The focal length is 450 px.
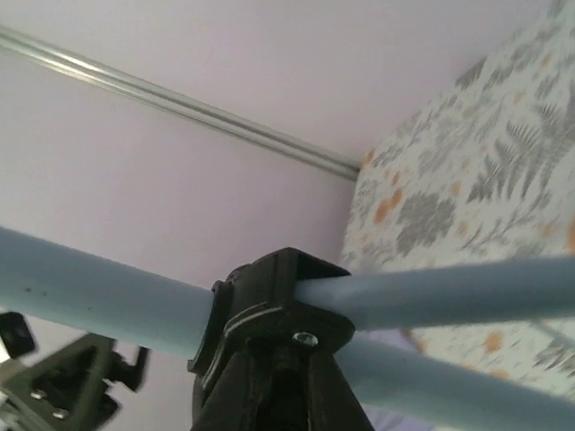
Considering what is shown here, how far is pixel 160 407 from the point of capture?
2.217 ft

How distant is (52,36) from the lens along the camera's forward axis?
0.724 m

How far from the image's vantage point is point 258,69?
2.224ft

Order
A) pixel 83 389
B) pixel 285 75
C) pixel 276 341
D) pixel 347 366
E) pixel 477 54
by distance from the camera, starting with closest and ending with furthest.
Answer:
pixel 276 341
pixel 347 366
pixel 83 389
pixel 477 54
pixel 285 75

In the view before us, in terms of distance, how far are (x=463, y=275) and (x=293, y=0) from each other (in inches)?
20.36

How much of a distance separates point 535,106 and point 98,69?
0.676 metres

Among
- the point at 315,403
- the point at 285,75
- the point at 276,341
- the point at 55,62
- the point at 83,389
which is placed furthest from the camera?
the point at 55,62

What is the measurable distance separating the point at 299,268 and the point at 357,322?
1.8 centimetres

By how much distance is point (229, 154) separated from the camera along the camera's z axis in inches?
32.34

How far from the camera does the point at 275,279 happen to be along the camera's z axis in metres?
0.103

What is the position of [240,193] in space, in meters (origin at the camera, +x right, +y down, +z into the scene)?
(-0.086, -0.039, 0.808)

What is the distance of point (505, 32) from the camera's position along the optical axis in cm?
50.4

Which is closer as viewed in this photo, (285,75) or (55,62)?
(285,75)

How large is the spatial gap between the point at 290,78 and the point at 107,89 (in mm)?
340

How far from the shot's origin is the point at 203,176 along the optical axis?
79.4 centimetres

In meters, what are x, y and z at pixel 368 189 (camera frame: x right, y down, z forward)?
(0.136, -0.043, 0.753)

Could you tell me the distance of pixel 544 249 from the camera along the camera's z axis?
35.8cm

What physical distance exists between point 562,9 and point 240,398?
51.0 centimetres

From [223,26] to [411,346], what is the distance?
1.558 feet

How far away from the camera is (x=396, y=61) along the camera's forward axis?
0.589m

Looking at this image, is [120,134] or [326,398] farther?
[120,134]

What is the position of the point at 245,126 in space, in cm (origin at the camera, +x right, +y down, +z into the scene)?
(-7.8, -16.4, 82.3)

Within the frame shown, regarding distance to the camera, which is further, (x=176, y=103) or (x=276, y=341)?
(x=176, y=103)
